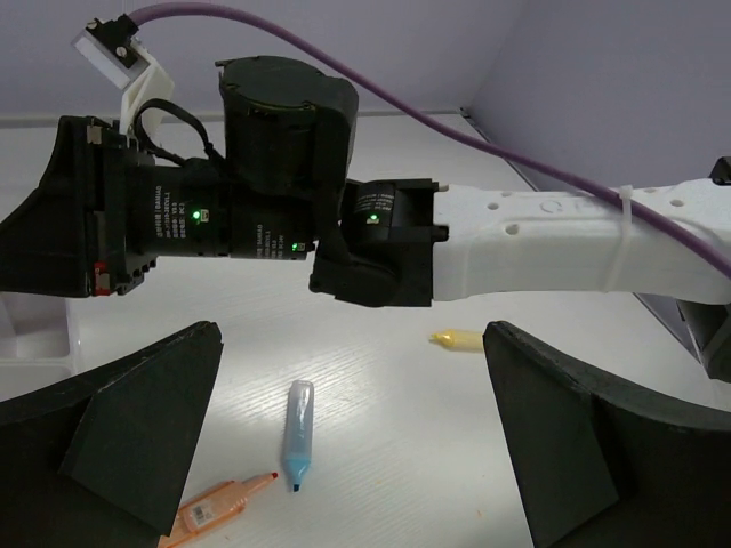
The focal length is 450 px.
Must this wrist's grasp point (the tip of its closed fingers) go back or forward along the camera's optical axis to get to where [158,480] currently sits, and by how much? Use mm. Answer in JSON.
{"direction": "back", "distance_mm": 41}

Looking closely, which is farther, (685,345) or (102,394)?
(685,345)

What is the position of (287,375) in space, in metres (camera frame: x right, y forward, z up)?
(-0.083, 0.453, -0.096)

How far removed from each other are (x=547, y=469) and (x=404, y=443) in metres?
0.370

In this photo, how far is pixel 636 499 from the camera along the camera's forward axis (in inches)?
2.65

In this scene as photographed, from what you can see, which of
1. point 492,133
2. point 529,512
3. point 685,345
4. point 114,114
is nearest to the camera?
point 529,512

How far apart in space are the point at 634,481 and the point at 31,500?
0.305 ft

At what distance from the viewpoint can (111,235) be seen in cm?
24.2

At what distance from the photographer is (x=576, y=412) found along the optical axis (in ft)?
0.282

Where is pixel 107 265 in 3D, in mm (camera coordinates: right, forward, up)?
(-145, 246, 8)

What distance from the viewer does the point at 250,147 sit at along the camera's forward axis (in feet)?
0.709

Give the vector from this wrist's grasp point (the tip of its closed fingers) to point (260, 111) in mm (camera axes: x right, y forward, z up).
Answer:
(-43, 54, 94)

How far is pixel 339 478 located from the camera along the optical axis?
408 millimetres

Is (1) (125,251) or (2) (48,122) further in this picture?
(2) (48,122)

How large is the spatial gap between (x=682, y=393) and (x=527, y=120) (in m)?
0.574

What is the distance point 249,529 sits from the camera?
35.9 cm

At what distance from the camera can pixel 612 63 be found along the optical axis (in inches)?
29.63

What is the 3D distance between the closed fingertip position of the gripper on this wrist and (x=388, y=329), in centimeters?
38.7

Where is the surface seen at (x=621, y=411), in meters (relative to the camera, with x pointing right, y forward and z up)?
(0.042, 0.073, -0.022)

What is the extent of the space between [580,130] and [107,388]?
0.911 meters

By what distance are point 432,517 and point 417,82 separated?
76.6cm

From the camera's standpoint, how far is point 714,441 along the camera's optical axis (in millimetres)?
52

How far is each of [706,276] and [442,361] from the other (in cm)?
31.8

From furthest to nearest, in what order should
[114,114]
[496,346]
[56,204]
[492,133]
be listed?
[492,133] → [114,114] → [56,204] → [496,346]

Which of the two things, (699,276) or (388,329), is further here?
(388,329)

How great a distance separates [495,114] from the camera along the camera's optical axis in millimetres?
966

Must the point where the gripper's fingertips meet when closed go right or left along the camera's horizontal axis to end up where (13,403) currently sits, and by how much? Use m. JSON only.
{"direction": "left", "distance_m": 0.059}
